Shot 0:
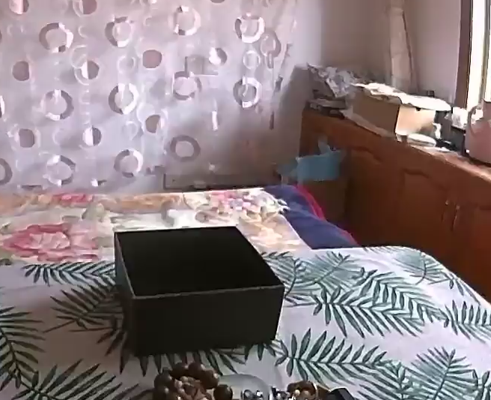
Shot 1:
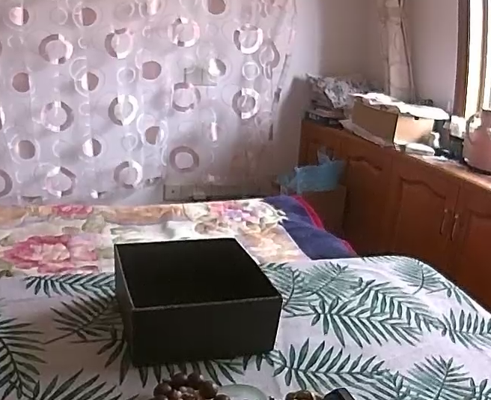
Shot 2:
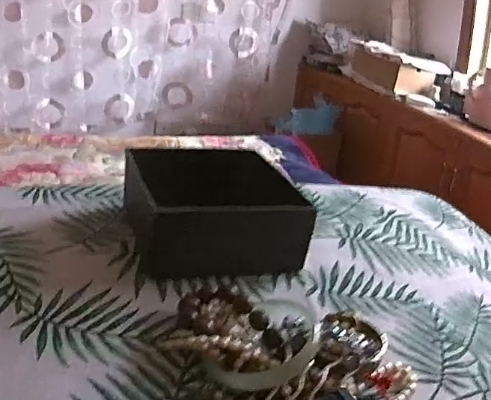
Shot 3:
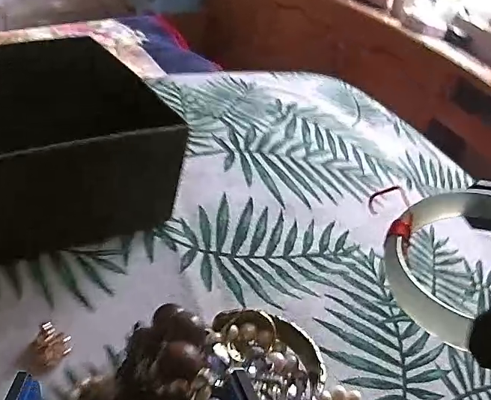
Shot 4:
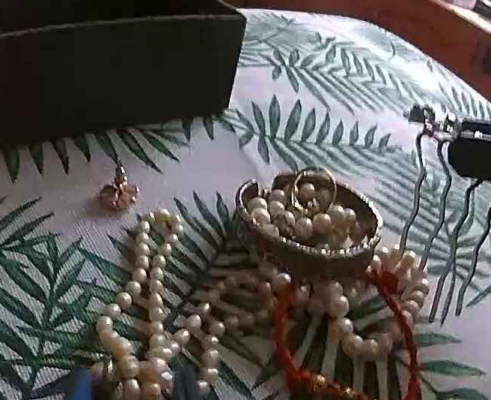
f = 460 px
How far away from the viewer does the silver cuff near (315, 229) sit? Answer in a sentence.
Seen from the camera, the silver cuff near (315, 229) lies at a depth of 0.6 ft.
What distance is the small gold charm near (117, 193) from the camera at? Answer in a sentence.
The distance between the lens and the small gold charm near (117, 193) is 0.6 ft.
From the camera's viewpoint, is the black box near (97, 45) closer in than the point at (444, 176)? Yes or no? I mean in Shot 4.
Yes.
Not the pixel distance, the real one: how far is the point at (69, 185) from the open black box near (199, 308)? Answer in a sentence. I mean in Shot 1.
The real-world distance between the point at (69, 185) and the open black box near (199, 308) is approximately 6.5 ft.
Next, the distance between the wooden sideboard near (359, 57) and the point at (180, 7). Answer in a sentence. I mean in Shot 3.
Measured point to point, the wooden sideboard near (359, 57) and the point at (180, 7) are 2.6 ft apart.
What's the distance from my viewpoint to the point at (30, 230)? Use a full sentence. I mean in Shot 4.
The distance between the camera and the point at (30, 230) comes out to 0.5 ft.
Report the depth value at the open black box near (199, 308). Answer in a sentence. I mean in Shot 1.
The camera sees the open black box near (199, 308) at a depth of 1.1 ft.
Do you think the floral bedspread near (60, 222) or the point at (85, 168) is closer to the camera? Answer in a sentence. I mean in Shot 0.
For the floral bedspread near (60, 222) versus the point at (85, 168), closer to the camera is the floral bedspread near (60, 222).
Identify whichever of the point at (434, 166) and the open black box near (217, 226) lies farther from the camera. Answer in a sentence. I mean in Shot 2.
Seen from the camera, of the point at (434, 166) and the open black box near (217, 226) the further one is the point at (434, 166).
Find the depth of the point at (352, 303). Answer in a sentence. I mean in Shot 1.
The point at (352, 303) appears at a camera distance of 1.6 ft.
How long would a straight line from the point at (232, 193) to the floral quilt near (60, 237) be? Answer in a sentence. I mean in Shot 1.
Going straight from the point at (232, 193) to the floral quilt near (60, 237) covers 4.1 ft.
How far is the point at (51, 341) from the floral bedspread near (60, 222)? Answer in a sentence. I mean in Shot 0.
The real-world distance between the point at (51, 341) and the floral bedspread near (60, 222) is approximately 3.4 ft.
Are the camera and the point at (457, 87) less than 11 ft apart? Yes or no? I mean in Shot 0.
Yes.
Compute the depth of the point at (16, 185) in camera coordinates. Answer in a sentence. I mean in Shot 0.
Relative to the camera, the point at (16, 185) sits at a depth of 6.7 ft.
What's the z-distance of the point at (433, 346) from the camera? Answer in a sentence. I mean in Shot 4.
The z-distance from the camera to the point at (433, 346) is 0.5 ft.
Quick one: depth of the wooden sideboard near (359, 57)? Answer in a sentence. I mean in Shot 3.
The depth at the wooden sideboard near (359, 57) is 4.7 ft.
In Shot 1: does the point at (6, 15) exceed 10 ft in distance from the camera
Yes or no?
No.
